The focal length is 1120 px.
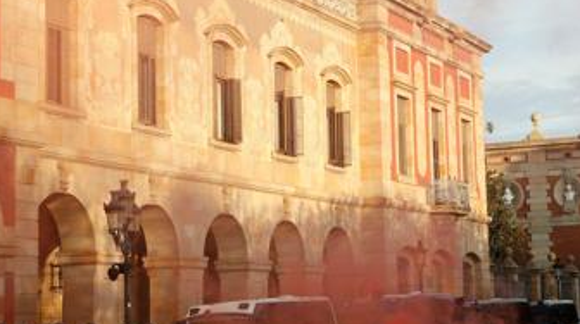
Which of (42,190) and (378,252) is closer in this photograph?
(42,190)

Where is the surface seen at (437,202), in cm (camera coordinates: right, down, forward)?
(529, 145, 3991)

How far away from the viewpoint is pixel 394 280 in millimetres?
36721

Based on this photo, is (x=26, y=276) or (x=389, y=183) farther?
(x=389, y=183)

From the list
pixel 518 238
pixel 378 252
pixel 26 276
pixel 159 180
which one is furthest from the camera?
pixel 518 238

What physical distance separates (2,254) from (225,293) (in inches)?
369

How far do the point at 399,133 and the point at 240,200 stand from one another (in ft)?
32.6

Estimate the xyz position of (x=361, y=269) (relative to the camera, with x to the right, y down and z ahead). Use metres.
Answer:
(2.28, 3.44, 35.57)

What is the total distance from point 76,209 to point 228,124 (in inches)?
265

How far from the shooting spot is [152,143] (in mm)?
27273

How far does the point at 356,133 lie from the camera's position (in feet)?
120

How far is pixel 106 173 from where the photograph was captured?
25.6m

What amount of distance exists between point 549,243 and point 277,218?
40265mm

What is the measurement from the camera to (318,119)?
34.5 meters

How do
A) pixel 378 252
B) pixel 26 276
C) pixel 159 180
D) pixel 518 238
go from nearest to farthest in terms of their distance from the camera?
pixel 26 276 < pixel 159 180 < pixel 378 252 < pixel 518 238

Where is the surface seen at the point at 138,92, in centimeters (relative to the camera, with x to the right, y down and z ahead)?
(-362, -167, 2736)

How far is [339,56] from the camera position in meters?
35.7

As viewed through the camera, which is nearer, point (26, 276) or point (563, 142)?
point (26, 276)

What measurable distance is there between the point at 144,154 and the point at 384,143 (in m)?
11.7

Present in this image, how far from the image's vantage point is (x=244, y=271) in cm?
3023

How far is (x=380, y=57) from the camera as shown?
36664 mm

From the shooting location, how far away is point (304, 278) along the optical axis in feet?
108

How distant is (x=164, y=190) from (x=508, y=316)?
38.5 ft
